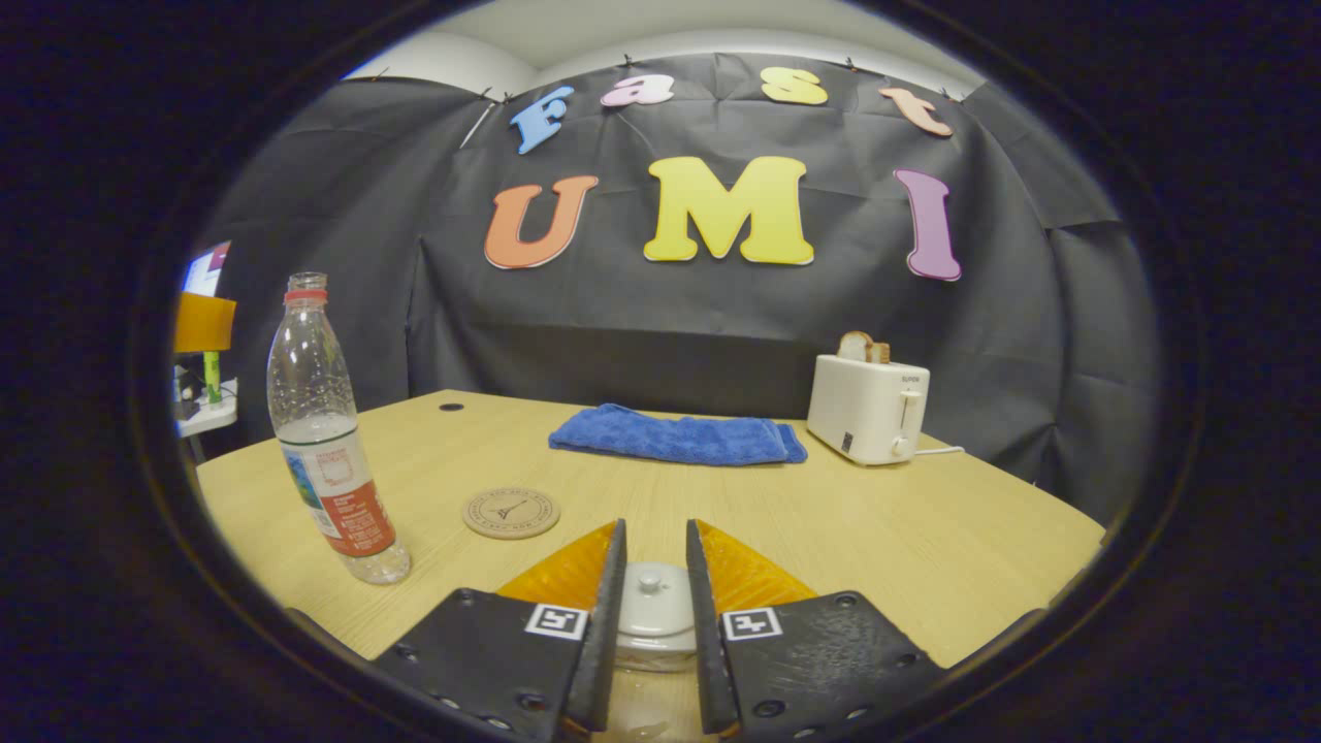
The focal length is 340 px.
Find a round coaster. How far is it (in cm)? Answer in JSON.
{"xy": [511, 512], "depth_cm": 27.3}
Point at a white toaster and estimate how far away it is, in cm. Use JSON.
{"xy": [869, 395], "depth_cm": 40.7}
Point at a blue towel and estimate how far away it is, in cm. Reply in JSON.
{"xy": [607, 429], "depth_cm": 51.3}
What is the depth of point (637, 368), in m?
0.743
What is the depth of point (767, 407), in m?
0.696
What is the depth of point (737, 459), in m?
0.437
